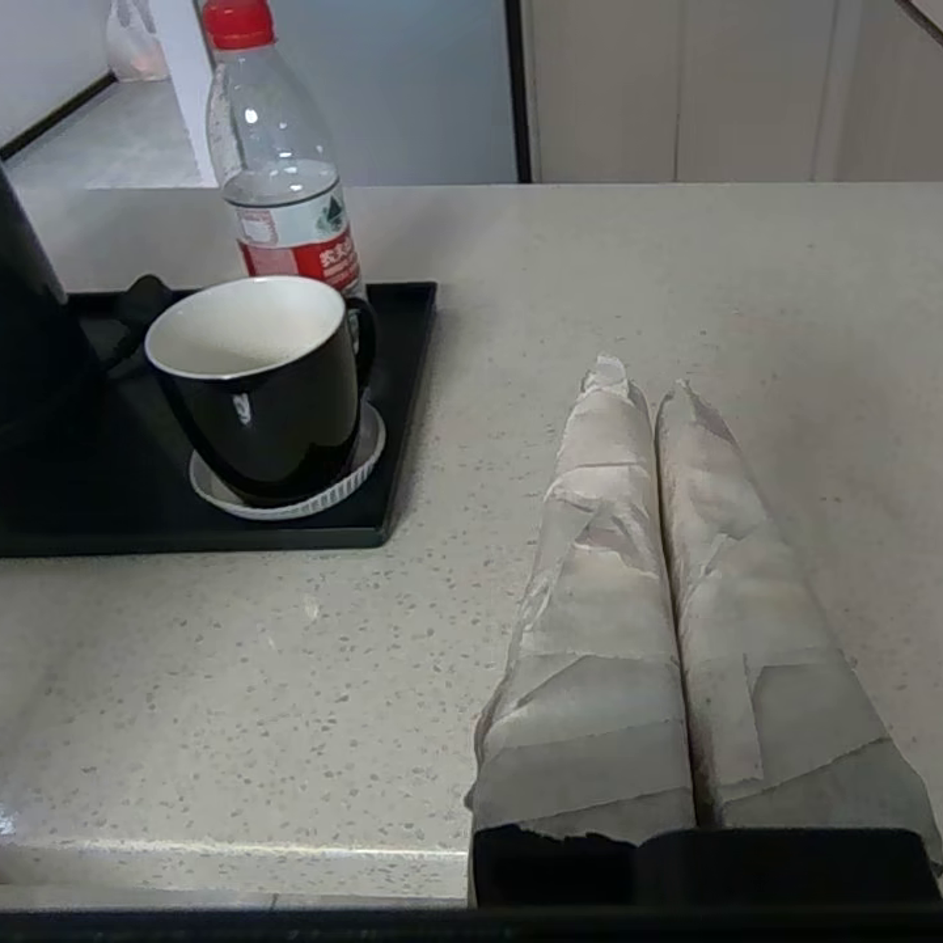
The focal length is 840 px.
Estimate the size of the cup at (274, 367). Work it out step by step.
True size ≈ 11.2 cm
Endpoints: (234, 282), (329, 483)
Size in the image = √((329 − 234)² + (483 − 282)²) = 222 px
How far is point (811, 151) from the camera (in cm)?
193.9
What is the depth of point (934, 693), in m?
0.357
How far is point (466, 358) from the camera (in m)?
0.525
